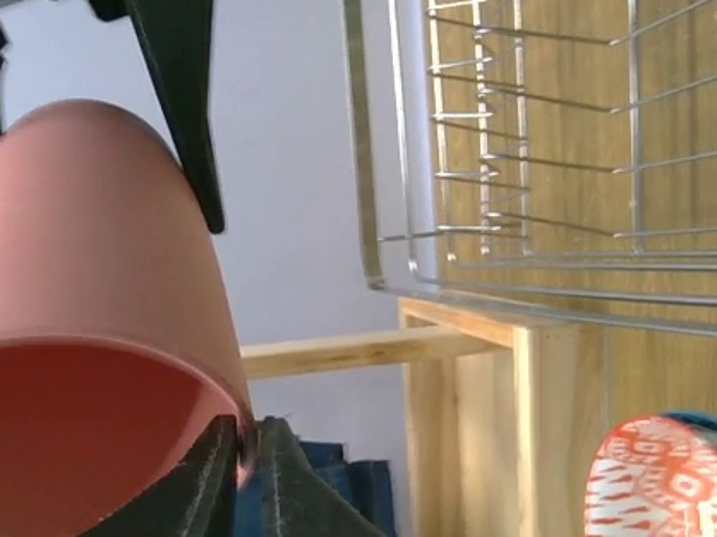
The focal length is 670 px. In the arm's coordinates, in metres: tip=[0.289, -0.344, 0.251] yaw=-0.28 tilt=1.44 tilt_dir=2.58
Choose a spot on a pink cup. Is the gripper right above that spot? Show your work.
Pink cup: pixel (59, 362)
Going straight down, the gripper lands at: (250, 430)
Error right in the picture ~ -0.042 m
Error up in the picture ~ -0.006 m (as if seen from straight overhead; perspective puts the point's pixel above the landing spot)
Picture right, in the arm's axes = (cos(yaw), sin(yaw)) = (cos(-0.28), sin(-0.28)) = (0.961, -0.276)
Picture up, in the arm's axes = (-sin(yaw), cos(yaw)) = (0.276, 0.961)
Move = error right * picture right + error up * picture up = -0.042 * (0.961, -0.276) + (-0.006) * (0.276, 0.961) = (-0.042, 0.006) m
Target = tip + move = (0.289, -0.344) + (-0.042, 0.006) = (0.247, -0.338) m
Length of the move = sqrt((-0.042)**2 + 0.006**2) = 0.042 m
Lined up (within 0.02 m)? 0.042 >= 0.02, so no
